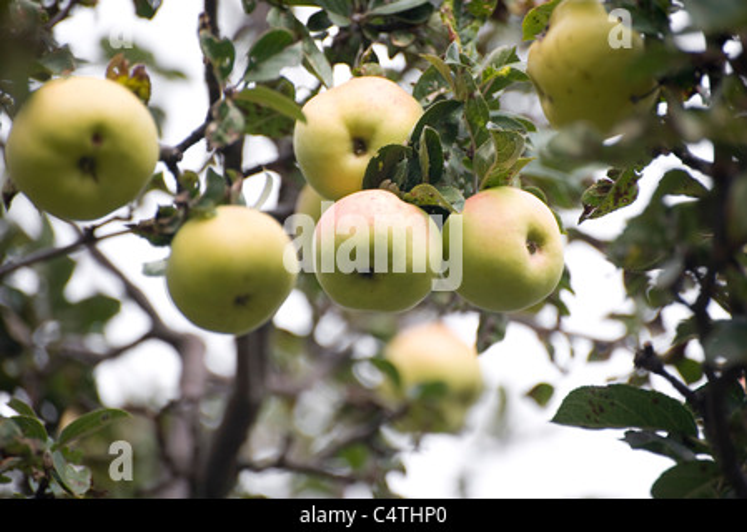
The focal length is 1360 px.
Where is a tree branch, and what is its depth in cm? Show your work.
Pixel: (238, 413)
Endpoints: (213, 497), (267, 323)
Apparent span = √((267 − 213)² + (497 − 323)²) = 182 px
True span ≈ 15.0 cm
Distance = focal length × true span / apparent span = 1360 × 15.0 / 182 = 112.1 cm
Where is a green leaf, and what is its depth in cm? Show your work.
Pixel: (624, 409)
Endpoints: (561, 404), (692, 416)
Apparent span = √((692 − 561)² + (416 − 404)²) = 132 px
True span ≈ 7.7 cm
Distance = focal length × true span / apparent span = 1360 × 7.7 / 132 = 79.3 cm
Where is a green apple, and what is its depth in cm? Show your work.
Pixel: (351, 132)
Endpoints: (305, 175), (400, 87)
Apparent span = √((400 − 305)² + (175 − 87)²) = 129 px
True span ≈ 7.9 cm
Distance = focal length × true span / apparent span = 1360 × 7.9 / 129 = 83.3 cm
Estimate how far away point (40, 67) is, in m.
0.828
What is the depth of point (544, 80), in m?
0.768
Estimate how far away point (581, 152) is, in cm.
63.7
